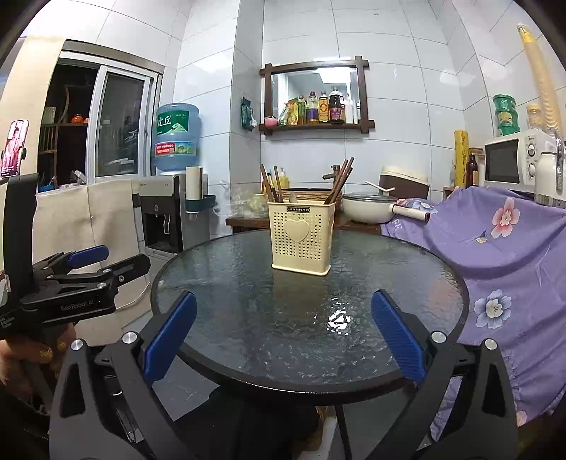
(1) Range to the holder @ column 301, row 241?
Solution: 47.0cm, roughly.
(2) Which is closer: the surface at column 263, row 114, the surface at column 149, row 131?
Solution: The surface at column 149, row 131 is closer to the camera.
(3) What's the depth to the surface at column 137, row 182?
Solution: 104.6cm, roughly.
